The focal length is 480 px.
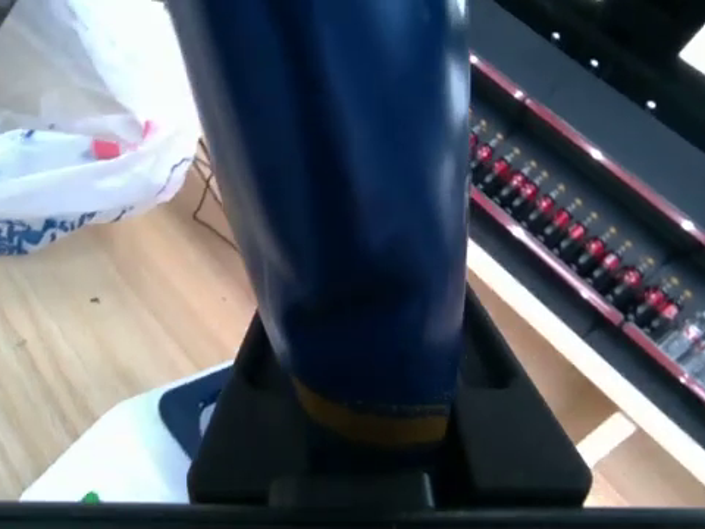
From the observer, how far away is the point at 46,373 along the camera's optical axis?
21.0 centimetres

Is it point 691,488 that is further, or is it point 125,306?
point 691,488

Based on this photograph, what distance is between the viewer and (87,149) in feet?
0.81

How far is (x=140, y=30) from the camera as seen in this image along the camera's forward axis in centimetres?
37.0

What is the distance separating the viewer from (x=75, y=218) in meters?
0.27

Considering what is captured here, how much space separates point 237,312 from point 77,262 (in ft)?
0.46

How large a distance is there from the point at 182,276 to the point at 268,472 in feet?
1.12

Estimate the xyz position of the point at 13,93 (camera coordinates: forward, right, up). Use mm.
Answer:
(361, -269, 136)

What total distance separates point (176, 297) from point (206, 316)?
0.03m

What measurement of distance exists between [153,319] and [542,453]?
28.6 centimetres

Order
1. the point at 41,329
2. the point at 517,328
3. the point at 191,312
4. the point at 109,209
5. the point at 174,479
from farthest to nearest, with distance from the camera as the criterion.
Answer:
the point at 517,328 > the point at 191,312 > the point at 109,209 > the point at 41,329 > the point at 174,479

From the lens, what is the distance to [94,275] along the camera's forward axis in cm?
29.6

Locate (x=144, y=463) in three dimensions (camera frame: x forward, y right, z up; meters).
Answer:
(0.139, -0.062, -0.060)

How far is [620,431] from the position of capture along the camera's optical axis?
37.1 centimetres

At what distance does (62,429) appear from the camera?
194 millimetres

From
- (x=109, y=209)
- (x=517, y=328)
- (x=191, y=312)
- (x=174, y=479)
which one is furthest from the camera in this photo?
(x=517, y=328)

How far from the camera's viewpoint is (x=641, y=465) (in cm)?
43.2

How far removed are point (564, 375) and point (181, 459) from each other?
383mm

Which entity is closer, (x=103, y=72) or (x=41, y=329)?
(x=41, y=329)

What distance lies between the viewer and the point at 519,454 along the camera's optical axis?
0.07 m

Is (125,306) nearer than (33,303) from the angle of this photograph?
No

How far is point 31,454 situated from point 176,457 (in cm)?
7.5

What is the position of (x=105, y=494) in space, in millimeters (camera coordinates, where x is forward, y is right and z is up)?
(138, -74, -69)
